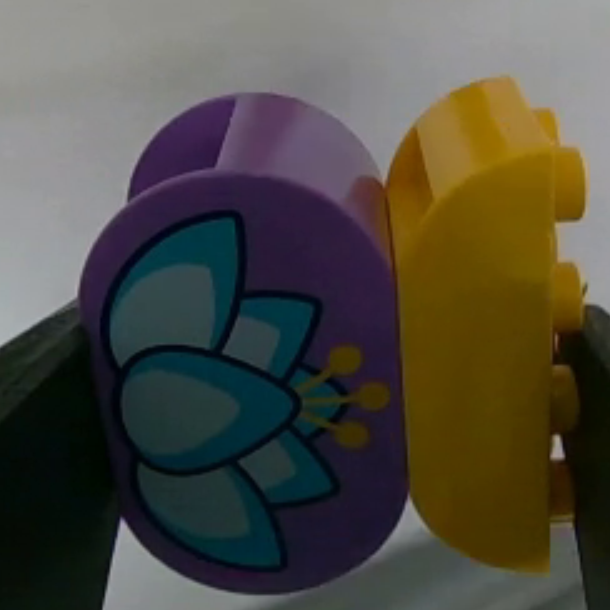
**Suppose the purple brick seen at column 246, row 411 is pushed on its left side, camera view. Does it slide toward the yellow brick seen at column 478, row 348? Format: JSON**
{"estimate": "yes"}

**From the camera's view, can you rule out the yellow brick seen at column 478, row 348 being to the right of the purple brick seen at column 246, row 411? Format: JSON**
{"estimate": "no"}

